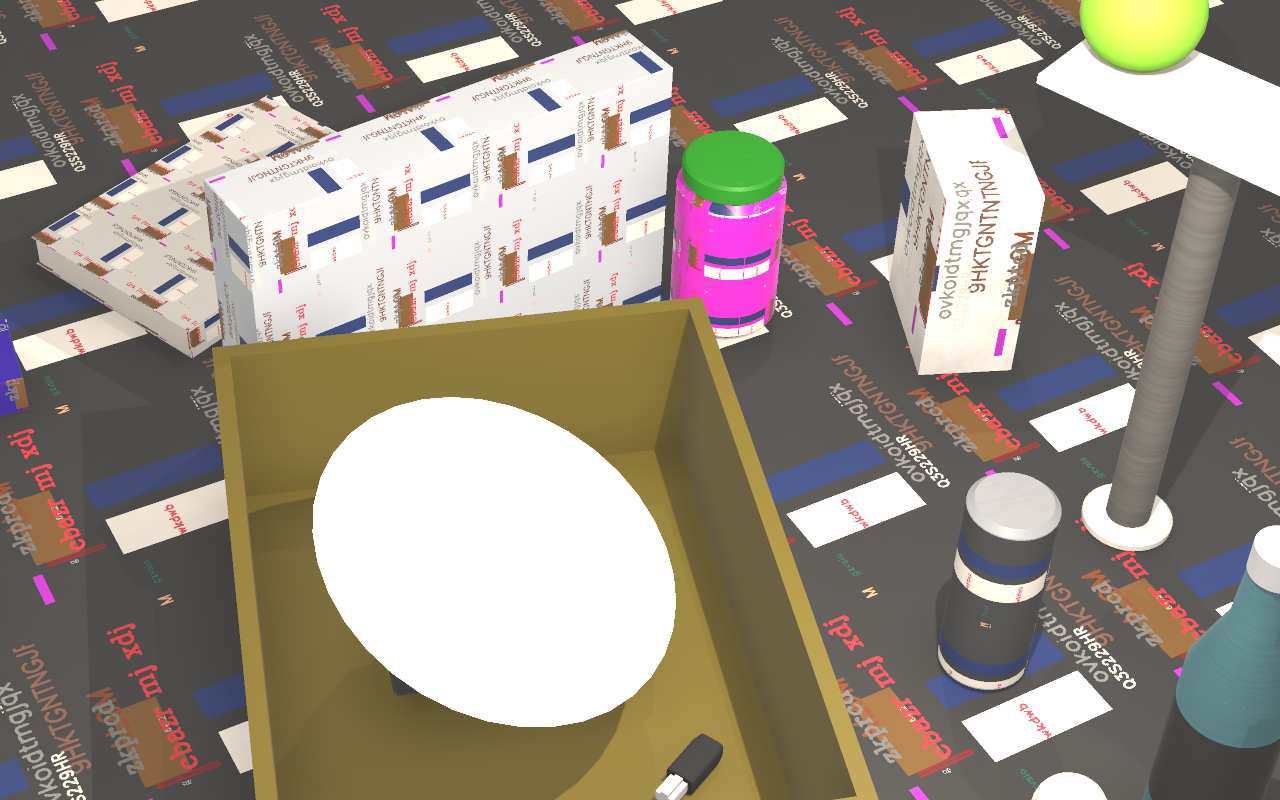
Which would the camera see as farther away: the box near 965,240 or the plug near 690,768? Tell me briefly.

I think the box.

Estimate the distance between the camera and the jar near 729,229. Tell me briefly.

1.46 m from the camera.

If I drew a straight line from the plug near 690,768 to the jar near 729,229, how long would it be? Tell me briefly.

approx 0.39 m

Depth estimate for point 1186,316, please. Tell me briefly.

It's 1.28 m away.

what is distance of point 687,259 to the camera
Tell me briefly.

Depth: 1.50 m.

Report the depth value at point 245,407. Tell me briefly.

I'd estimate 1.35 m.

